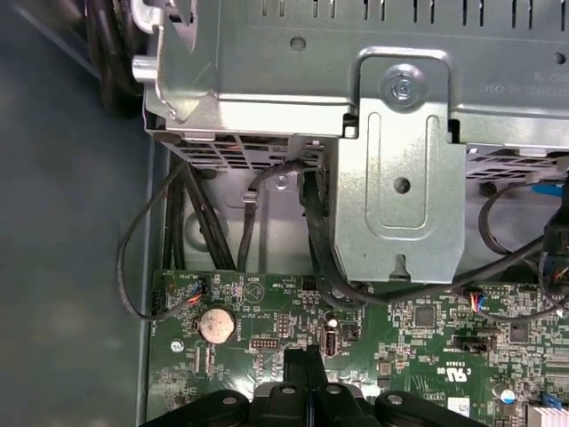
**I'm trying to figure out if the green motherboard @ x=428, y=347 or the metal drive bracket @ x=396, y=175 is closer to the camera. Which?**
metal drive bracket

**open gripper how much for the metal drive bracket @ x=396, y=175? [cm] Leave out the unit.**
4.9

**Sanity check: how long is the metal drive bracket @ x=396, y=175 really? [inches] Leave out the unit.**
3.4

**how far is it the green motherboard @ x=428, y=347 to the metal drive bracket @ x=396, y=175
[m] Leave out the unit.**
0.130

